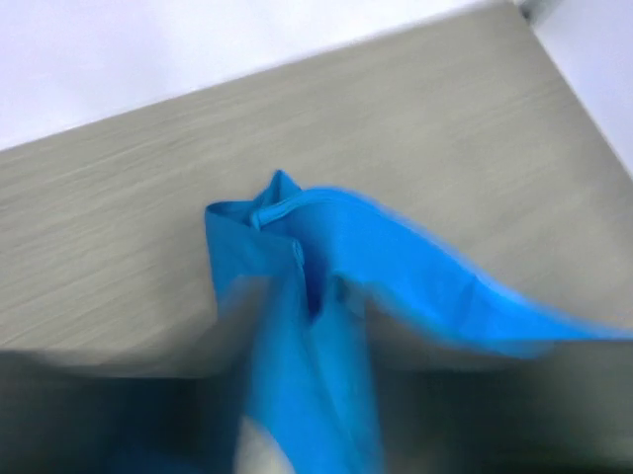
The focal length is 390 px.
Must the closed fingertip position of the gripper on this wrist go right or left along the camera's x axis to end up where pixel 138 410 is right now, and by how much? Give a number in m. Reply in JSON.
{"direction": "left", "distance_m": 0.020}

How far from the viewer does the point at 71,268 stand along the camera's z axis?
1.058 feet

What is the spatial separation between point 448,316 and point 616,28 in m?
0.43

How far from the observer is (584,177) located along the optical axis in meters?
0.45

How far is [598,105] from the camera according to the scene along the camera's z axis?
523 millimetres

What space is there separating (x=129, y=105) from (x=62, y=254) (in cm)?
14.8

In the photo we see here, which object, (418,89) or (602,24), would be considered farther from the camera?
(602,24)

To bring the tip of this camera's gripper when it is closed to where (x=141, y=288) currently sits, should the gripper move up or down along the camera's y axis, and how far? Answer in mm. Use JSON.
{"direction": "down", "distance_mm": 24}

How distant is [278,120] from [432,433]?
1.219 feet

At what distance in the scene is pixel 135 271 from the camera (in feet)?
1.09

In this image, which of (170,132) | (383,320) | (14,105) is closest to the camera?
(383,320)

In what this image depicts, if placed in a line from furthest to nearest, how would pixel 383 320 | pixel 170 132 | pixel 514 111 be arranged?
pixel 514 111, pixel 170 132, pixel 383 320

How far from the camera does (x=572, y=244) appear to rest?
1.394 ft

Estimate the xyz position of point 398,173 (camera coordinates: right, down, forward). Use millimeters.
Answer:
(84, -69, 407)

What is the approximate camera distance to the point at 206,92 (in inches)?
15.36

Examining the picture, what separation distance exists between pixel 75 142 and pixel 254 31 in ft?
0.63

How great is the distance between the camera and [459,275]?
14.67 inches

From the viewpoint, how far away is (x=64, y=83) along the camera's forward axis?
305 millimetres

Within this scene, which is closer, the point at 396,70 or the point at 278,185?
the point at 278,185

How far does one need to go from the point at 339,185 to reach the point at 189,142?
15.1 cm

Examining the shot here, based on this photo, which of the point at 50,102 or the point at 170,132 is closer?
the point at 50,102

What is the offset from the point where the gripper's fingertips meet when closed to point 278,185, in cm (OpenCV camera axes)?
(-3.4, -7.0, 22.1)

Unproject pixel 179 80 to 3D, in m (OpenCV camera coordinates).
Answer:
(-0.130, -0.150, 0.364)

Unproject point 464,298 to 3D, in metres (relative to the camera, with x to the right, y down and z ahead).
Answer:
(0.137, 0.056, 0.362)

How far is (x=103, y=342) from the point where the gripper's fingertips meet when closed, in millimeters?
245

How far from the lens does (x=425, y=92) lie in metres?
0.44

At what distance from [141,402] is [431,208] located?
38.3 cm
